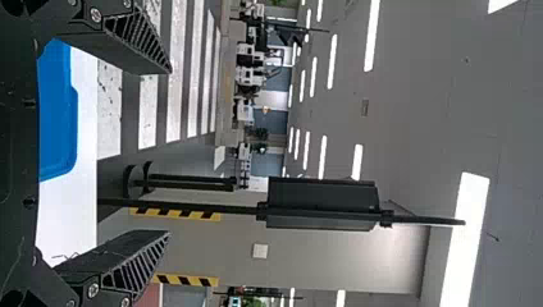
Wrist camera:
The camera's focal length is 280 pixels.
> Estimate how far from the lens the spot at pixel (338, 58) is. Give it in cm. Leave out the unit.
618.2
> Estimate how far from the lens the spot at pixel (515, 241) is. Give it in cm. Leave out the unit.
168.1
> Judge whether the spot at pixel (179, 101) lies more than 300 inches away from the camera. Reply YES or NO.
NO.
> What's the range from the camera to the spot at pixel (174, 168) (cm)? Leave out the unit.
367.6
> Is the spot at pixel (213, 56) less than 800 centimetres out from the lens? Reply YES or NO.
YES.
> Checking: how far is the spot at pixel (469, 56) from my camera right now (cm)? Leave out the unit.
220.1
